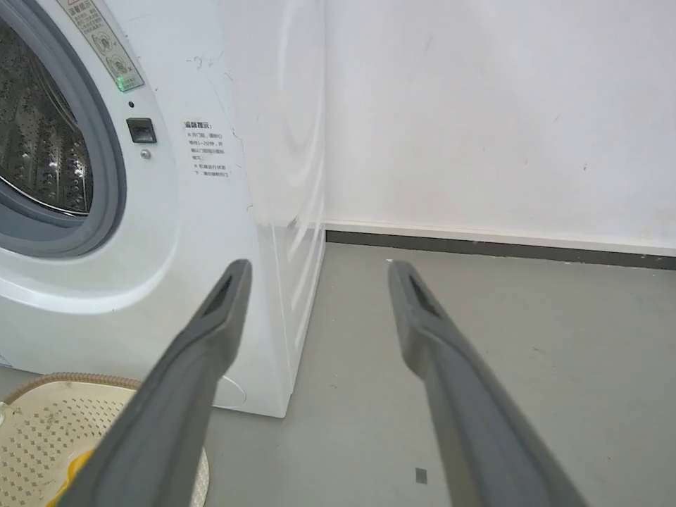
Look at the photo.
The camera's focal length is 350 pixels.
Question: Are the camera and the dark baseboard near 498,246 separated by more than 37 centimetres? (yes/no)
Answer: yes

Question: Are the camera and the spot at pixel 387,475 separated by more than 100 centimetres? (yes/no)
Answer: no

Question: Are the camera and the spot at pixel 529,249 separated by more than 52 centimetres? (yes/no)
Answer: yes

Question: Are the camera and the spot at pixel 220,413 separated by more than 100 centimetres? (yes/no)
Answer: no

